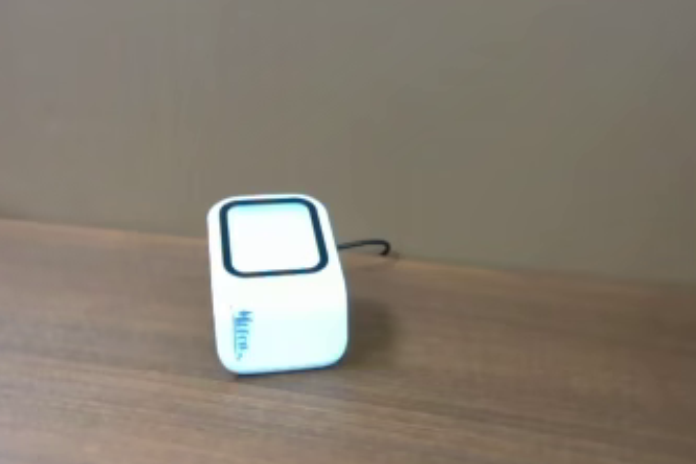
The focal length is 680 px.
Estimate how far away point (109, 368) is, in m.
0.473
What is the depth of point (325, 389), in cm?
45.7
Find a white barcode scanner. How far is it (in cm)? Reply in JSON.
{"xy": [276, 276], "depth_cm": 46.4}
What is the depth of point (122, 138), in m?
0.667
